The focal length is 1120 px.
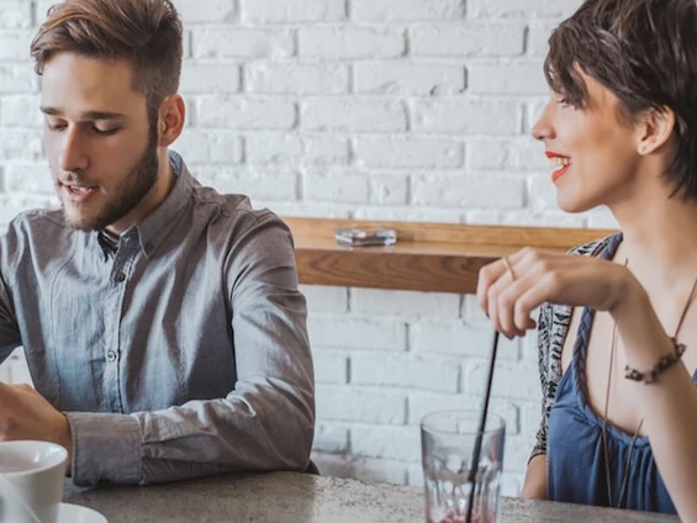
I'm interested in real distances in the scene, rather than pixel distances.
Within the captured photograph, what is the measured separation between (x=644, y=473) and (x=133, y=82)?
2.65 ft

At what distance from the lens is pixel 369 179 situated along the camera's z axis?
2.17m

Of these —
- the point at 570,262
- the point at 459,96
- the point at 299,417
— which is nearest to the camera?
the point at 570,262

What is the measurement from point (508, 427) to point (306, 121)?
714 millimetres

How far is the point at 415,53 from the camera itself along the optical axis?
6.93ft

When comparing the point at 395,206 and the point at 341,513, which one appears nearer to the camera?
the point at 341,513

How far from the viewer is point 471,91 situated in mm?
2098

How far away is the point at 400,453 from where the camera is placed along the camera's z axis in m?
2.25

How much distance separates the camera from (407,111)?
2134 mm

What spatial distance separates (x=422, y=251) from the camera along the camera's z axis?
2.06 metres

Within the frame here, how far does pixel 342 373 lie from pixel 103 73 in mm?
972

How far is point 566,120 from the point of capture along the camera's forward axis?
1360 mm

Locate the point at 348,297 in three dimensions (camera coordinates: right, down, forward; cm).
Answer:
(0, 7, 222)

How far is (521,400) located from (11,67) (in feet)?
4.08

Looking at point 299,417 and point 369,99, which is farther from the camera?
point 369,99

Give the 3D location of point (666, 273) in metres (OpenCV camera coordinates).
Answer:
(0.38, 0.01, 1.35)

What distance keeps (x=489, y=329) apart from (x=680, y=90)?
93 cm

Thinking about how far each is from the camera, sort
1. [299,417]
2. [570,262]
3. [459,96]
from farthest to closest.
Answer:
[459,96] → [299,417] → [570,262]

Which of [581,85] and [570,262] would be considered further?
[581,85]

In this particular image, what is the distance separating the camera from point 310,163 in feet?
7.22

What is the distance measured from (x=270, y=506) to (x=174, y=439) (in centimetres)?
14

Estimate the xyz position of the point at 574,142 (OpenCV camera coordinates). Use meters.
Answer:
(0.27, -0.14, 1.35)

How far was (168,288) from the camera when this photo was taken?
1481 mm
